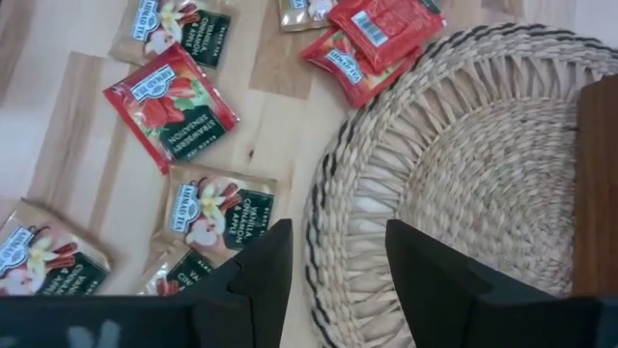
What distance separates point (269, 292) from the camera? Measure in centimeters. -> 7.1 centimetres
How distant is point (269, 292) from point (512, 130)? Measure in centimeters. -> 25.8 centimetres
need distance point (203, 20) to point (164, 282)
Measure in centimeters. -> 19.0 centimetres
